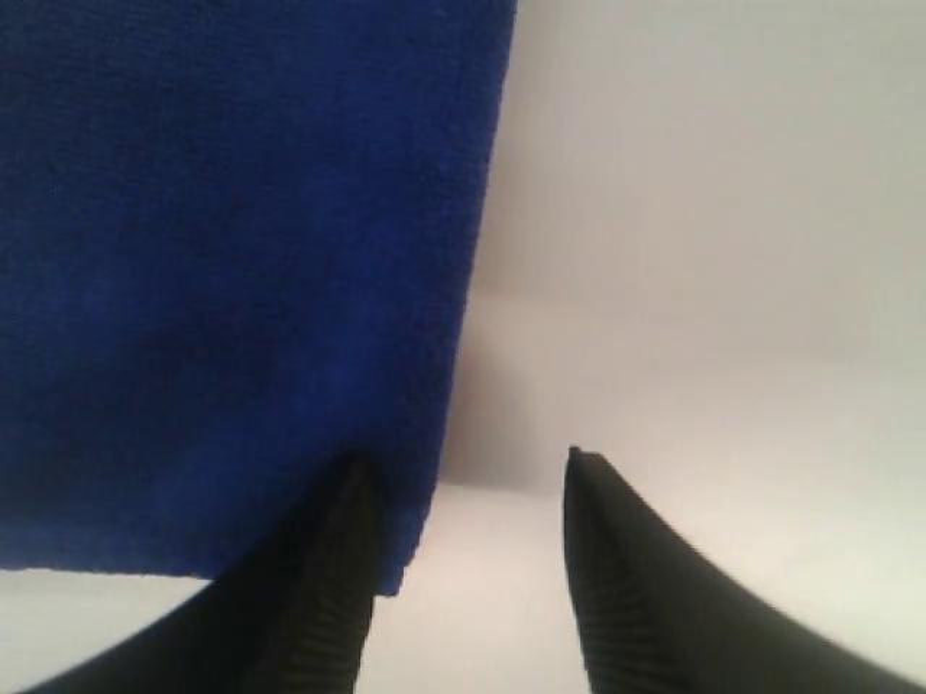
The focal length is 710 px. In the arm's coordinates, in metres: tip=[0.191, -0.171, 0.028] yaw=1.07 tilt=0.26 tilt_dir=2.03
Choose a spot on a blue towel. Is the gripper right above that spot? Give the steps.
Blue towel: at (242, 181)
Spot straight below the gripper: (461, 481)
Gap right in the picture ≈ -0.036 m
Gap up in the picture ≈ 0.052 m
Picture right, in the arm's axes = (cos(yaw), sin(yaw)) = (cos(1.07), sin(1.07)) = (0.480, 0.877)
Picture up, in the arm's axes = (-sin(yaw), cos(yaw)) = (-0.877, 0.480)
Move = gap right × picture right + gap up × picture up = -0.036 × (0.480, 0.877) + 0.052 × (-0.877, 0.480) = (-0.063, -0.007) m
New position = tip + move = (0.191, -0.171) + (-0.063, -0.007) = (0.128, -0.178) m
Length of the move = √((-0.063)² + (-0.007)²) = 0.063 m
Lined up (within 0.02 m)? 0.063 ≥ 0.02, so no
